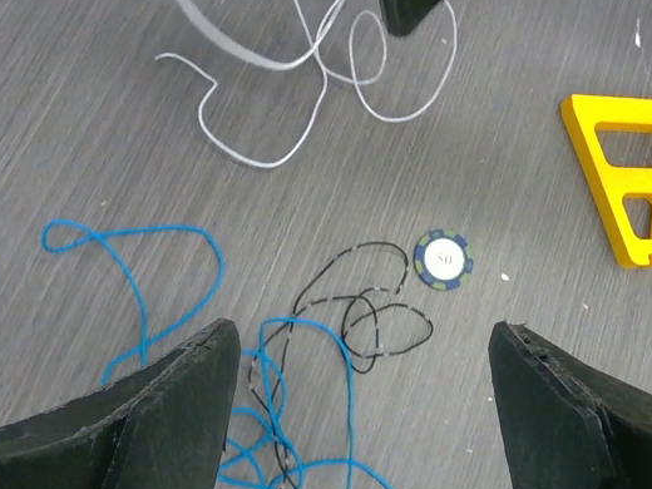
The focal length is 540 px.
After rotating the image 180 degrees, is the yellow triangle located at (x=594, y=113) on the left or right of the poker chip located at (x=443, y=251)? left
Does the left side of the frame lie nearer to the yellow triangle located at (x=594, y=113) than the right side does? no
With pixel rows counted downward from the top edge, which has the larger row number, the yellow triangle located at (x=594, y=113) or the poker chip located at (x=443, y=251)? the poker chip
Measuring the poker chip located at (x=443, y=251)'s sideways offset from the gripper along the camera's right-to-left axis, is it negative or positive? negative
